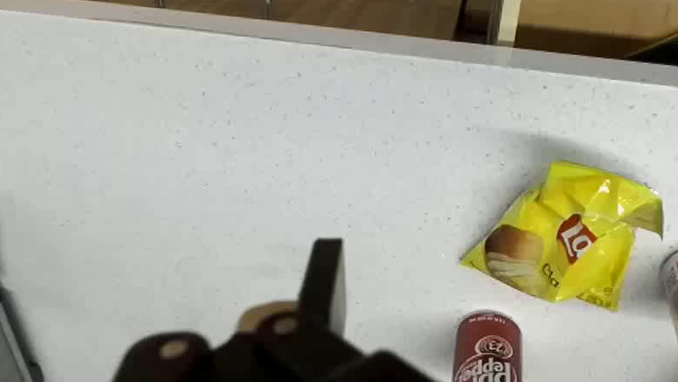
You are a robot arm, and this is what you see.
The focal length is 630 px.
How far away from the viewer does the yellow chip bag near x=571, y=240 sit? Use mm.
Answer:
about 418 millimeters
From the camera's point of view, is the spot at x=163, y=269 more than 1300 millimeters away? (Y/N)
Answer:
N
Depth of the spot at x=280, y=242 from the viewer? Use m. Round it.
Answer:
about 0.55 meters
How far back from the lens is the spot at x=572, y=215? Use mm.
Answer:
about 408 millimeters
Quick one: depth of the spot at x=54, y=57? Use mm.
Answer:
about 497 millimeters
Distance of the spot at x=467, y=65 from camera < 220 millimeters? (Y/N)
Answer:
N
